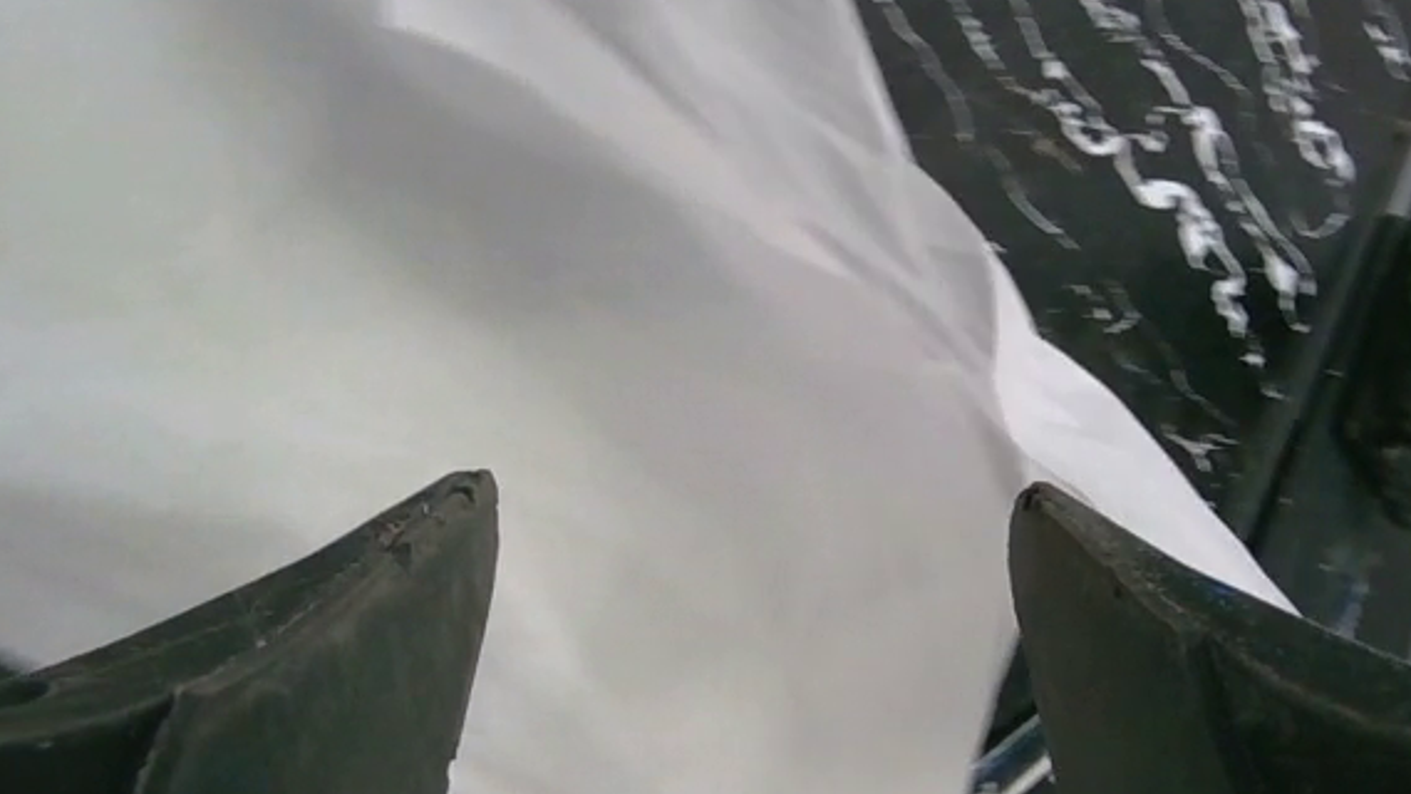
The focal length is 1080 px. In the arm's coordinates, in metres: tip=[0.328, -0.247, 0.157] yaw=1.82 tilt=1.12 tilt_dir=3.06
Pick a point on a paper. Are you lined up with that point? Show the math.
Paper: at (321, 150)
Where the gripper would land if lowered vertically: (442, 510)
Error right in the picture ≈ -0.033 m
Error up in the picture ≈ 0.085 m
Picture right, in the arm's axes = (cos(yaw), sin(yaw)) = (cos(1.82), sin(1.82)) = (-0.247, 0.969)
Picture up, in the arm's axes = (-sin(yaw), cos(yaw)) = (-0.969, -0.247)
Move = error right × picture right + error up × picture up = -0.033 × (-0.247, 0.969) + 0.085 × (-0.969, -0.247) = (-0.074, -0.053) m
Target = tip + move = (0.328, -0.247) + (-0.074, -0.053) = (0.254, -0.300) m
Length of the move = √((-0.074)² + (-0.053)²) = 0.091 m
Lined up (within 0.02 m)? 0.091 ≥ 0.02, so no
